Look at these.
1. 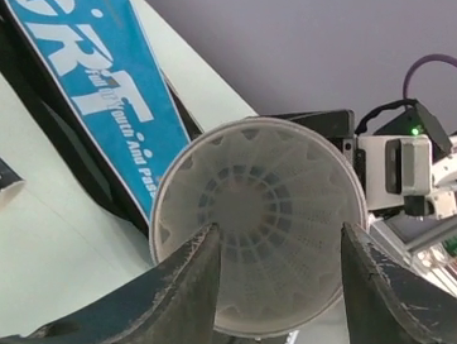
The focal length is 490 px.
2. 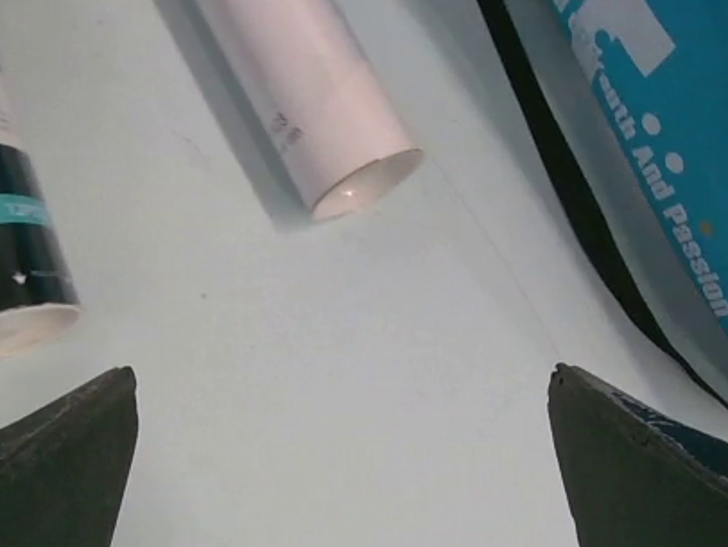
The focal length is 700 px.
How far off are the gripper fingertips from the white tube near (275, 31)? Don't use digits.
Twenty-five centimetres.
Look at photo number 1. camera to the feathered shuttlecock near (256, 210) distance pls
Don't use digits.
Sixteen centimetres.
